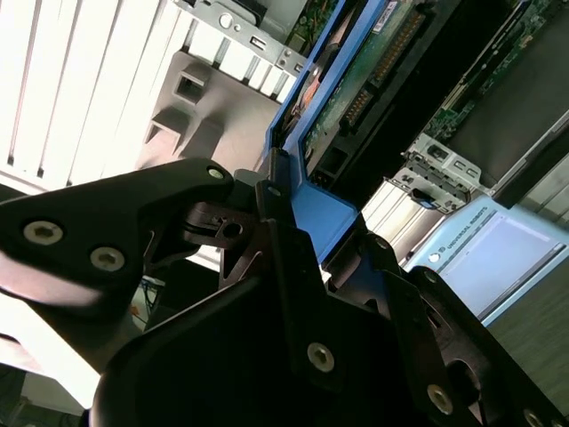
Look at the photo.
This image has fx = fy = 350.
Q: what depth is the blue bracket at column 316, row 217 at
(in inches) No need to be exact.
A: The camera is 5in from the blue bracket at column 316, row 217.
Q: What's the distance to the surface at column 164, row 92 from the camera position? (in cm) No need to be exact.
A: Roughly 43cm from the viewpoint.
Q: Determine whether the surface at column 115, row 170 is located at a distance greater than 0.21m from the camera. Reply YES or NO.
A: YES
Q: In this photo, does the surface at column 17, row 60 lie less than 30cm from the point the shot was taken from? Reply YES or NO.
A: NO
